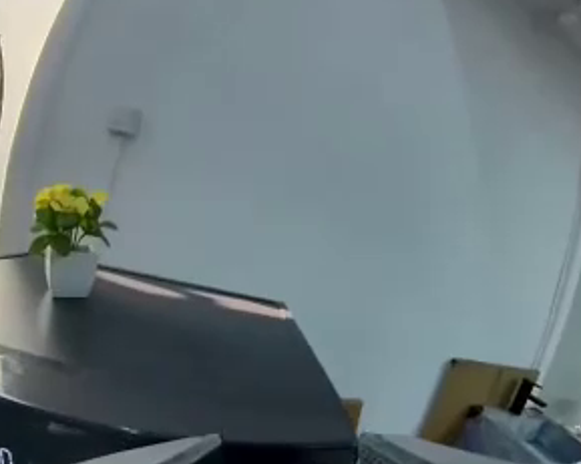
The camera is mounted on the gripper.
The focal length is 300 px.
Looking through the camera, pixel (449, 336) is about 108.1 centimetres away.
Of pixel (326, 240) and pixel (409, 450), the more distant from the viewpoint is pixel (326, 240).
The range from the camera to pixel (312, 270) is 98.2 centimetres.
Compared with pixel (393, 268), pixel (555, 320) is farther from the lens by 16.0 centimetres.
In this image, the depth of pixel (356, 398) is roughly 101.3 centimetres.
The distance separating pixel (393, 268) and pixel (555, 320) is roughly 103.1 centimetres.
